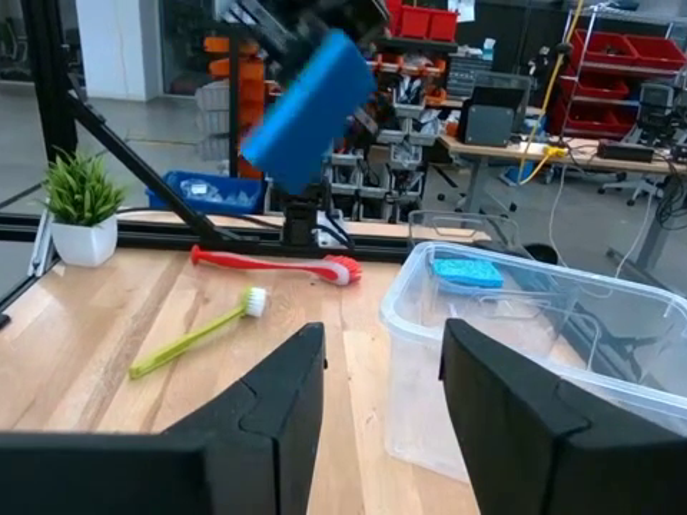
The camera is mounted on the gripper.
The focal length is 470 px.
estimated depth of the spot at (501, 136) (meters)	2.32
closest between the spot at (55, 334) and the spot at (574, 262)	spot at (55, 334)
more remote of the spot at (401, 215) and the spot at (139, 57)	spot at (139, 57)
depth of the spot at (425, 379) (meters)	0.36
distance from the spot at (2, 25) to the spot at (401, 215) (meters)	5.48
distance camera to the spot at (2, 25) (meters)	5.12
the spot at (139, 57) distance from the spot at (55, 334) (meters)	5.54
